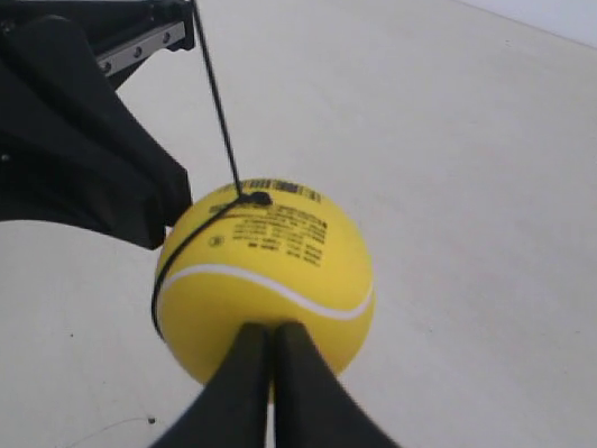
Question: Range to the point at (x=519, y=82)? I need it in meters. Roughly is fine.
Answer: Looks like 0.53 meters.

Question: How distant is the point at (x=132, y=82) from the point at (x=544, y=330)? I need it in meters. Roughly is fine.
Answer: The distance is about 0.50 meters.

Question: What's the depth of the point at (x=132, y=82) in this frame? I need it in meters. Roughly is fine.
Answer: Estimated at 0.62 meters.

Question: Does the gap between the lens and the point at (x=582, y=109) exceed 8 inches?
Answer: yes

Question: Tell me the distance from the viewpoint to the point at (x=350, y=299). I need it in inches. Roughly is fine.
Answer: I'd estimate 5 inches.

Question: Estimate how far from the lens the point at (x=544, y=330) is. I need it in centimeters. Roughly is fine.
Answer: Somewhere near 31 centimeters.

